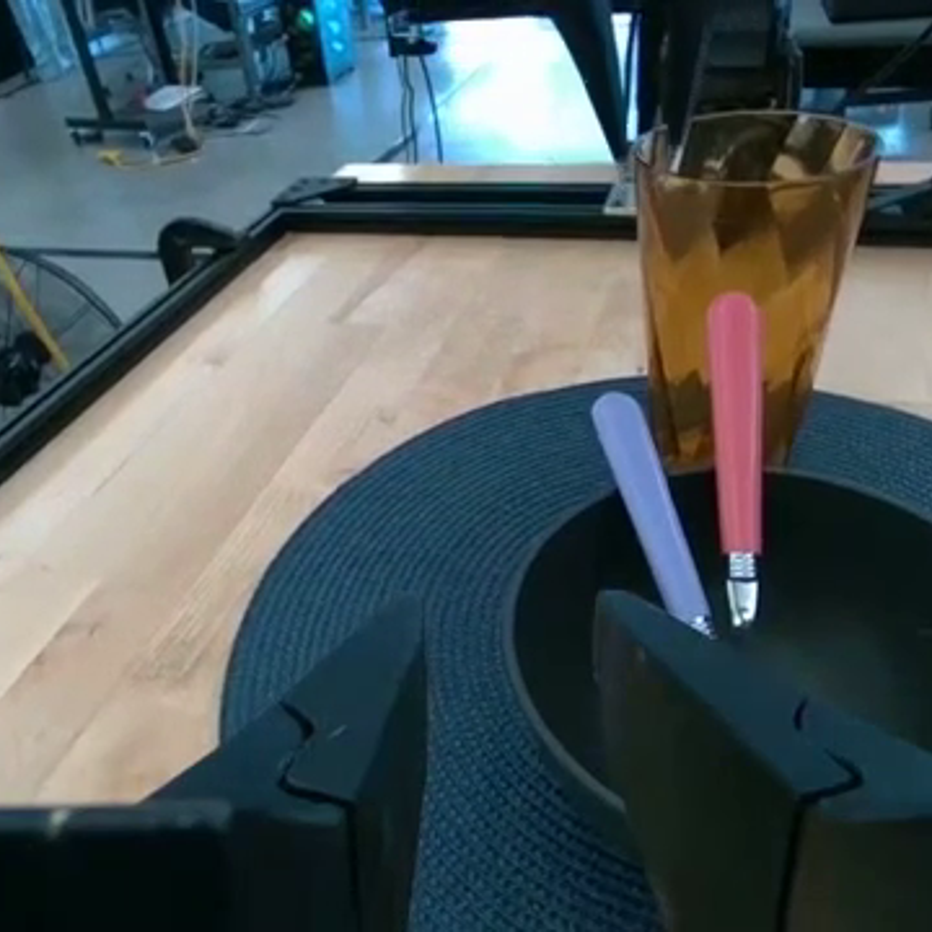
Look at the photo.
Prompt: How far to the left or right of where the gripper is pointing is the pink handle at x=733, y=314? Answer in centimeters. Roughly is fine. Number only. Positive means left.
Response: -10

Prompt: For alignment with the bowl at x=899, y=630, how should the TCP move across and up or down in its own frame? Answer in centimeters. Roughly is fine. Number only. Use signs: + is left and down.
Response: [-14, 8]

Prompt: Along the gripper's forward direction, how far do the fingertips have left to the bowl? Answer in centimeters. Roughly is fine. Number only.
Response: 14

